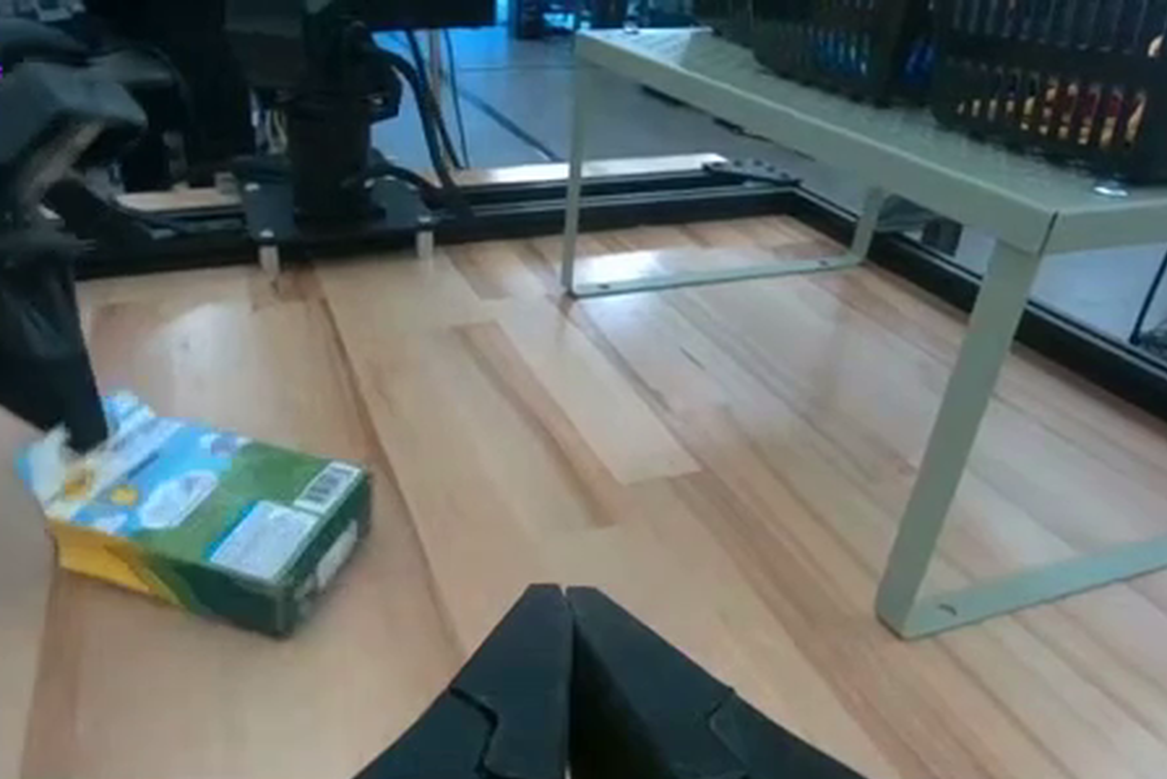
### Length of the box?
0.136 meters

